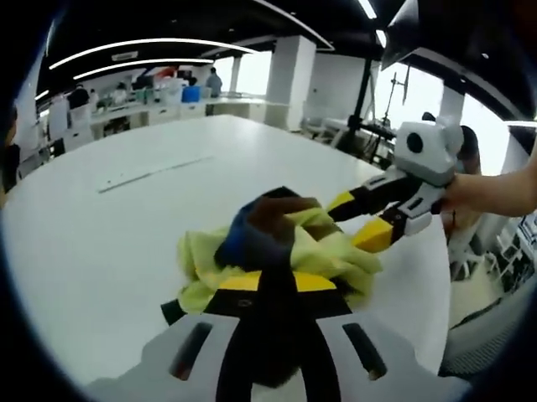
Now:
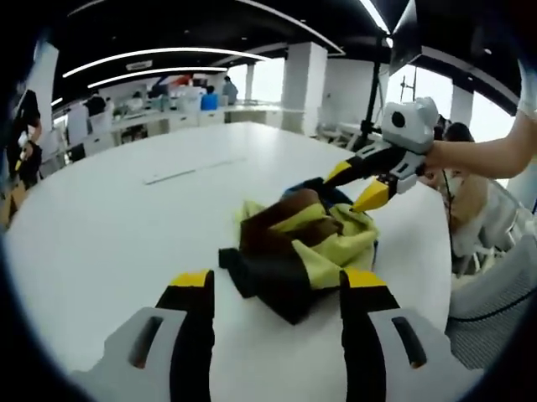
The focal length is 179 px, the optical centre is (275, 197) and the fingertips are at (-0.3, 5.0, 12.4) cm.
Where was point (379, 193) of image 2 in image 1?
[381, 235]
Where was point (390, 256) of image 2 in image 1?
[385, 292]
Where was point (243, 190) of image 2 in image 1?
[208, 198]
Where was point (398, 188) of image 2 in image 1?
[406, 230]
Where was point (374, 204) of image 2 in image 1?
[374, 249]
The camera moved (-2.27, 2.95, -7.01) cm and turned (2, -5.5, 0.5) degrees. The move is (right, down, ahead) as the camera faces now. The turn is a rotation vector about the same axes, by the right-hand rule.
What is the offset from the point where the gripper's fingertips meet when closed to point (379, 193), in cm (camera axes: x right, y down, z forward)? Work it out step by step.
Match in image 1: (381, 235)
Lens distortion: too large to triangulate
Depth ≈ 17.2 cm
Right of the camera ≈ 11.4 cm
Down from the camera ≈ -0.4 cm
From the fingertips = (right, down, depth) − fingertips = (11.4, -0.4, 17.2) − (-0.3, 5.0, 12.4) = (11.7, -5.4, 4.8) cm
Would the fingertips close on that exact spot? no
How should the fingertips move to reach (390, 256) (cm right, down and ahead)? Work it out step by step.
Match in image 1: (385, 292)
Lens distortion: too large to triangulate
Depth ≈ 21.5 cm
Right of the camera ≈ 17.1 cm
Down from the camera ≈ 8.8 cm
From the fingertips = (right, down, depth) − fingertips = (17.1, 8.8, 21.5) − (-0.3, 5.0, 12.4) = (17.4, 3.8, 9.1) cm
Would the fingertips close on that exact spot? no
